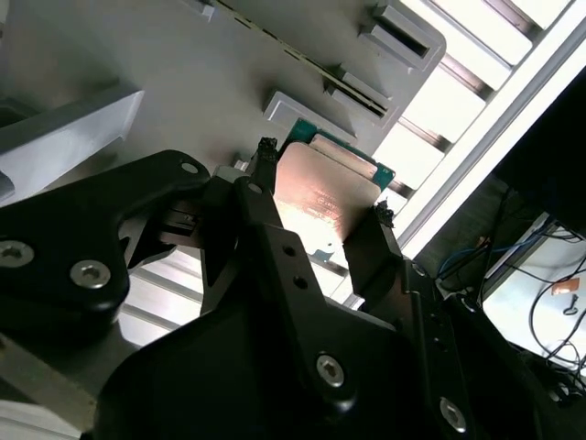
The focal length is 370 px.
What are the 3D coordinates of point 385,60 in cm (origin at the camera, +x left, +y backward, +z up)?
(-5.4, -20.9, 9.1)

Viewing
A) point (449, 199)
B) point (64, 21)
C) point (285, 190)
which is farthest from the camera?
point (449, 199)

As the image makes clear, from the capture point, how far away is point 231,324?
7.0cm

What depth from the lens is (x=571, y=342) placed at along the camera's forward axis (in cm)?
136.6

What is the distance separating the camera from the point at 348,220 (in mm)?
151

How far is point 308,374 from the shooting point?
0.059 metres

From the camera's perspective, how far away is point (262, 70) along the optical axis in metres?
0.210

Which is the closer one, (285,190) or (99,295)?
(99,295)

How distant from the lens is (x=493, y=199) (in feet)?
3.979

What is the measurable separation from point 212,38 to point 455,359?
19.6 centimetres

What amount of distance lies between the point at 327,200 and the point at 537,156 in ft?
3.730

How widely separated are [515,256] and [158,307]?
3.902ft

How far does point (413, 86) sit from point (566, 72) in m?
0.099

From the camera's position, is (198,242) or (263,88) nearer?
(198,242)

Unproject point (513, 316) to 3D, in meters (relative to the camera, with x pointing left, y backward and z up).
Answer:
(-0.793, -1.287, -0.352)

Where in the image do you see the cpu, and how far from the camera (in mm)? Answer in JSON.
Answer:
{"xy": [321, 197], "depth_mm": 145}

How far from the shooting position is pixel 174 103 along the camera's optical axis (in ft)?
0.713

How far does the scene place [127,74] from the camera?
0.686 feet
